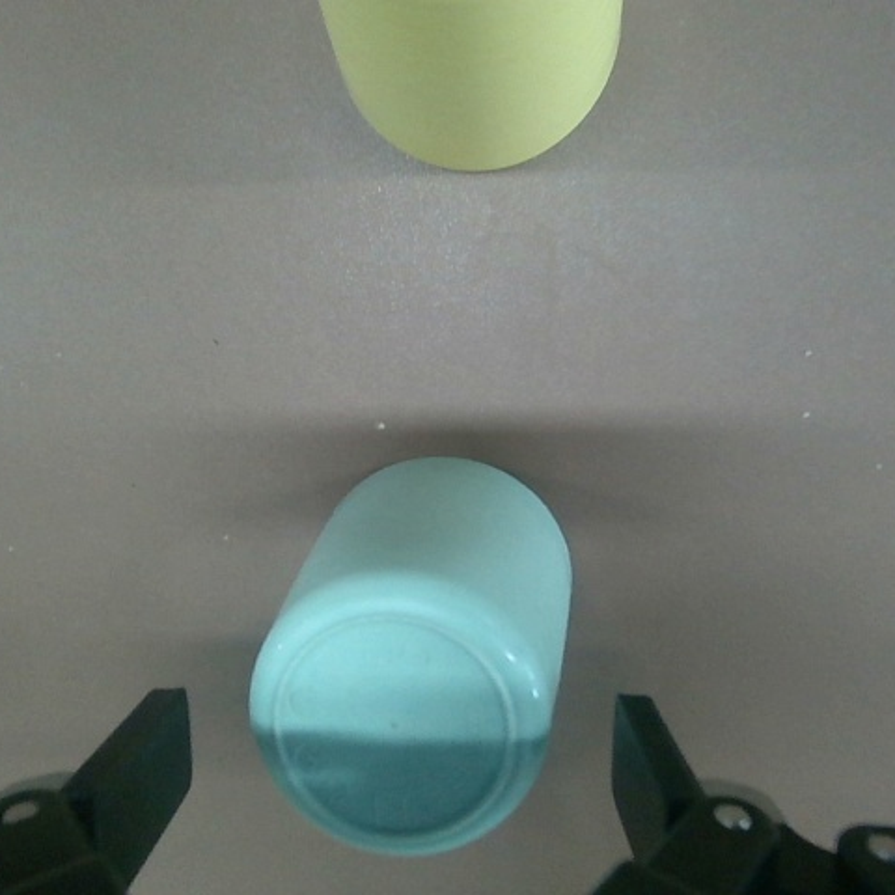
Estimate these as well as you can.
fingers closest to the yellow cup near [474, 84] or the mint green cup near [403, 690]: The mint green cup
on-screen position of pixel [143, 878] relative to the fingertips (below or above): Below
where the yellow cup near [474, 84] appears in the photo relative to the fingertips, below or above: Above
